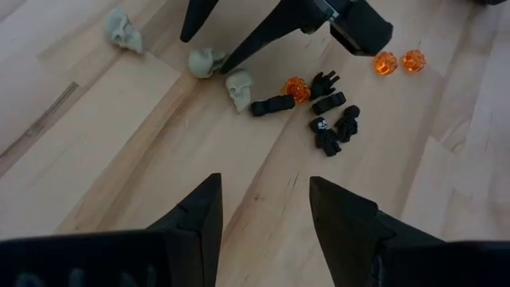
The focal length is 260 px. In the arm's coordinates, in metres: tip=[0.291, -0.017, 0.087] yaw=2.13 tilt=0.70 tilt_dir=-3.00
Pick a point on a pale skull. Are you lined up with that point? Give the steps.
Pale skull: at (240, 80)
Spot straight below the gripper: (231, 203)
Error right in the picture ≈ 0.000 m
Error up in the picture ≈ 0.092 m
Picture right, in the arm's axes = (cos(yaw), sin(yaw)) = (cos(2.13), sin(2.13)) = (-0.531, 0.848)
Picture up, in the arm's axes = (-sin(yaw), cos(yaw)) = (-0.848, -0.531)
Move = error right × picture right + error up × picture up = 0.000 × (-0.531, 0.848) + 0.092 × (-0.848, -0.531) = (-0.078, -0.049) m
Target = tip + move = (0.291, -0.017) + (-0.078, -0.049) = (0.213, -0.066) m
Distance to move = √((-0.078)² + (-0.049)²) = 0.092 m
Lined up (within 0.02 m)? 0.092 ≥ 0.02, so no
